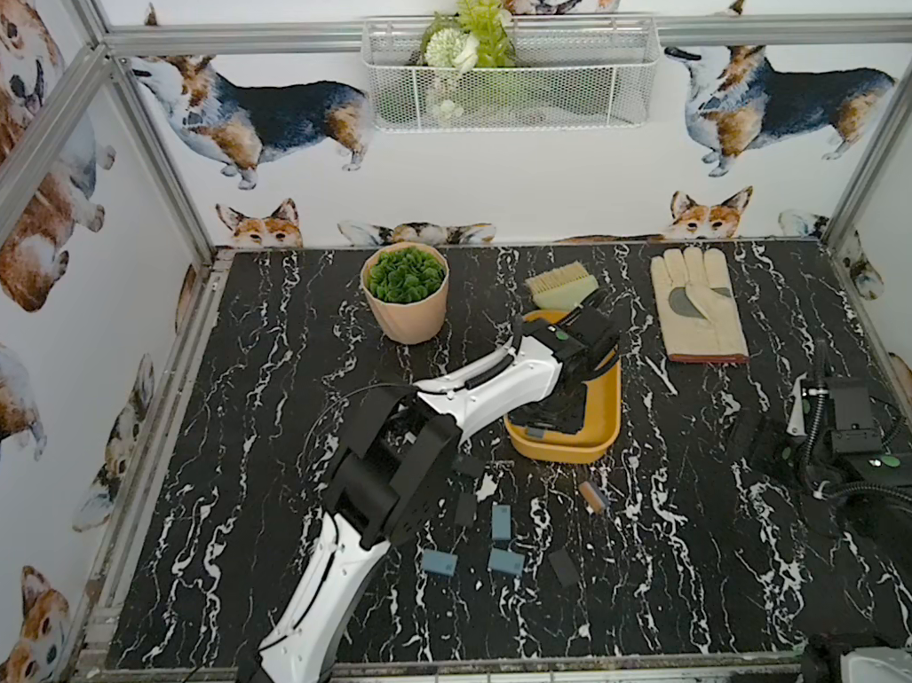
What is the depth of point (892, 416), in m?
1.009
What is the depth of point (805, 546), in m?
0.883
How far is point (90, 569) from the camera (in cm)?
91.4
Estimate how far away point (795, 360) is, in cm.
108.1
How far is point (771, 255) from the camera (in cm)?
123.5
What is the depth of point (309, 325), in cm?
113.7
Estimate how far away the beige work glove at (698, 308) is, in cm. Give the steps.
Opposite edges: (662, 315), (734, 301)
Physical size ≈ 12.9 cm
Size in the image = √((734 - 662)² + (315 - 301)²) = 73 px
Focal length ≈ 660 px
Distance = focal length × physical size / size in the image = 660 × 12.9 / 73 = 116.6 cm
